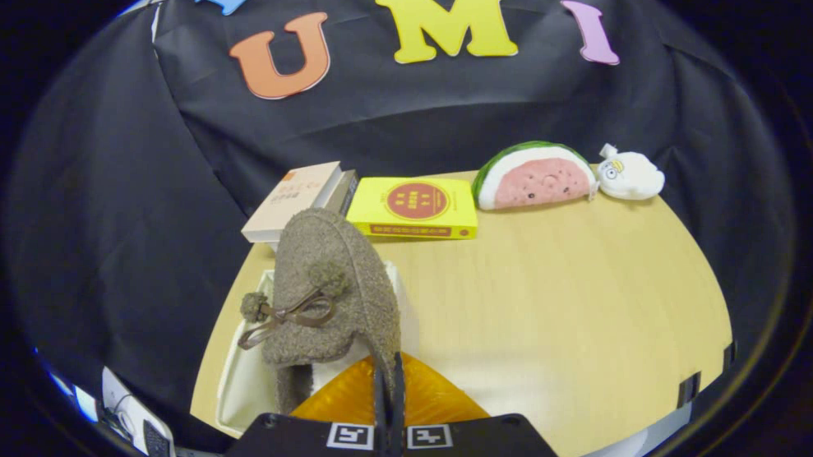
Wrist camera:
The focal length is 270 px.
Which side of the watermelon-slice plush located at (537, 174) is the yellow book located at (405, 207) on in the image, left or right?
left
For a robot that picked up the yellow book located at (405, 207), which way would it carry it to reach the storage box located at (248, 376), left or right in the frame?
left
To be at the storage box located at (248, 376), must the watermelon-slice plush located at (537, 174) go farther from the camera or closer to it?
closer
Assuming the storage box located at (248, 376) stays put, should the yellow book located at (405, 207) be carried down or up in the picture to reach it?
down
Please state whether the watermelon-slice plush located at (537, 174) is down or up from the storage box located at (248, 376) in the image frame.
up
The yellow book located at (405, 207) is staying where it is; to get the storage box located at (248, 376) there, must it go farther from the camera or closer to it?
farther
